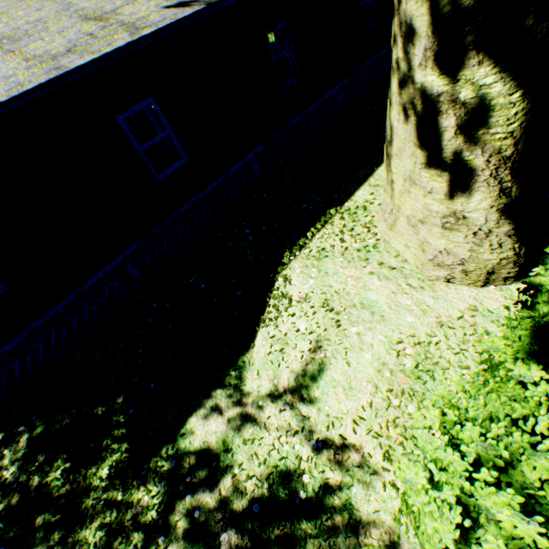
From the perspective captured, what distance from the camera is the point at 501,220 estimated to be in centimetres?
346

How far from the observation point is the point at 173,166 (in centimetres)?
729

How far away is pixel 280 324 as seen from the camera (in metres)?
4.78

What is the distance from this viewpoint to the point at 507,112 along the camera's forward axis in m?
2.94

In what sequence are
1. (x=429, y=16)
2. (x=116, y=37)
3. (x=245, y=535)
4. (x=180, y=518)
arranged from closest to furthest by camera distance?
(x=429, y=16) → (x=245, y=535) → (x=180, y=518) → (x=116, y=37)

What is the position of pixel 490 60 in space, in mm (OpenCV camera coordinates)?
(2174, -2156, 2766)

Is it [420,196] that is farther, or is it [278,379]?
[278,379]

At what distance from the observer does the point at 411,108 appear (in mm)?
3588

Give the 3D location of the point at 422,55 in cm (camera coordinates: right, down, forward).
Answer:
(170, -251, 314)

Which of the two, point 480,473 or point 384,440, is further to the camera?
point 384,440

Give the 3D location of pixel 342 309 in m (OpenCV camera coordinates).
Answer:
(1.12, 0.57, 4.50)

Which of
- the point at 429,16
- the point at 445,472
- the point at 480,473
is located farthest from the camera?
the point at 429,16

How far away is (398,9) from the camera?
10.5 feet

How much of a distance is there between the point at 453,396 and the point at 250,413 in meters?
3.04

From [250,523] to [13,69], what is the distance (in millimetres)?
7714

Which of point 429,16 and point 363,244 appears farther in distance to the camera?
point 363,244

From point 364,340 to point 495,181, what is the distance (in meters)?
2.59

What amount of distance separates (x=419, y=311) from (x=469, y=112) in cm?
256

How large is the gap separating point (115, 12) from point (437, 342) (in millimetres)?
8484

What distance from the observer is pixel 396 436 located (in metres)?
3.09

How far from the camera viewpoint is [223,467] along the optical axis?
3.94 meters

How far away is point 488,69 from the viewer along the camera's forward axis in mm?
2814

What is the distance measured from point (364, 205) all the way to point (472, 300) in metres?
3.01
